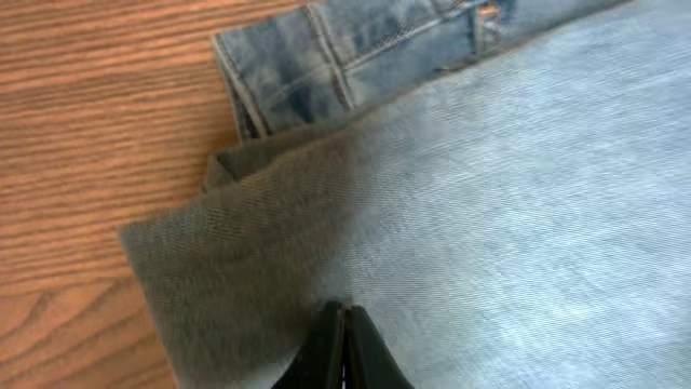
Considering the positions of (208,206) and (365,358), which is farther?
(208,206)

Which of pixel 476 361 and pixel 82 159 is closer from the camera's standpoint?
pixel 476 361

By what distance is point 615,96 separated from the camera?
0.121 m

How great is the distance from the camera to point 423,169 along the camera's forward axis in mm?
118

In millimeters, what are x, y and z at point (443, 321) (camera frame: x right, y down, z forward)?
(33, 43, 118)

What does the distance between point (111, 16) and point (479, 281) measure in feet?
0.587

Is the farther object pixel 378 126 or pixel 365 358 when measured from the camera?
pixel 378 126

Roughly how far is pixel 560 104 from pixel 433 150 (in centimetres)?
4.8

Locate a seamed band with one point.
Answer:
(325, 65)

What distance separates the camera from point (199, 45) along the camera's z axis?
0.149m

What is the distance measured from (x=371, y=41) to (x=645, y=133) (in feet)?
0.338

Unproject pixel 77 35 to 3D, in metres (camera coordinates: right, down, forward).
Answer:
(-0.113, -0.067, 0.146)

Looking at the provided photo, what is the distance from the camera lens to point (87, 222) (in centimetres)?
16.1

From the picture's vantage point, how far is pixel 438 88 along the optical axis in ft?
0.391

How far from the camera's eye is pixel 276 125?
0.135 metres

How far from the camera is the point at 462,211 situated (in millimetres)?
119

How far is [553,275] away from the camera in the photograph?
0.120 metres

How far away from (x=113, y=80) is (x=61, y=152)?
41 mm
